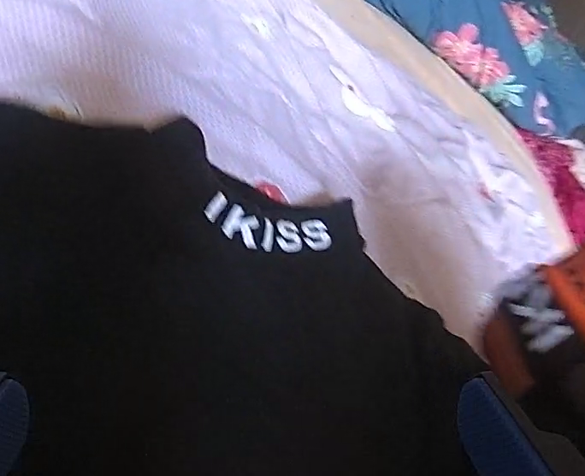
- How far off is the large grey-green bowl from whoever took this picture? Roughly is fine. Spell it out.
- Not found
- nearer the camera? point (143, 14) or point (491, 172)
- Point (143, 14)
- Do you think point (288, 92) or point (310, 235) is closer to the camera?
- Point (310, 235)
